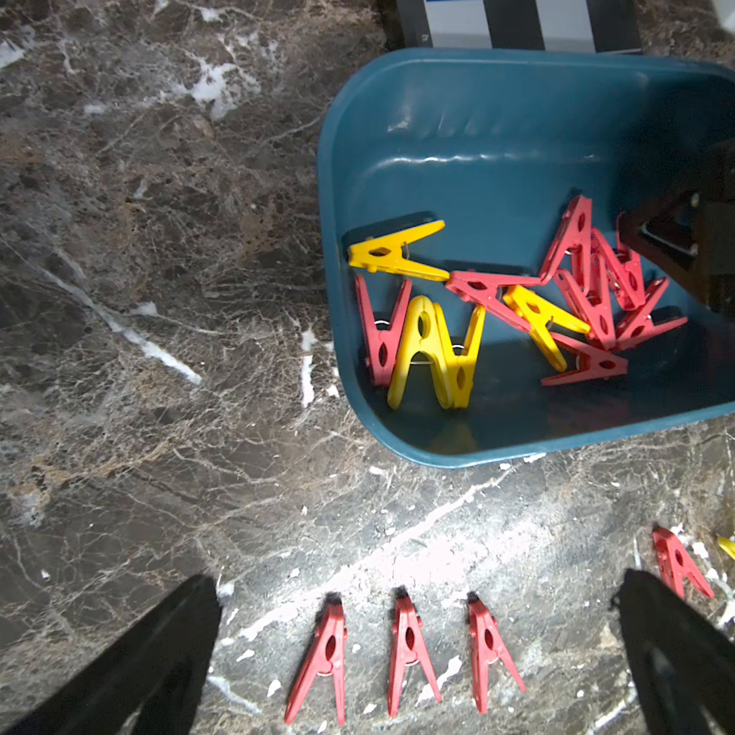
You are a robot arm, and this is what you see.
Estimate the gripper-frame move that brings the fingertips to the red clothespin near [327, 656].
4.5 centimetres left; 14.0 centimetres down; 6.4 centimetres forward
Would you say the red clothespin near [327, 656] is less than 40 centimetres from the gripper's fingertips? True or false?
true
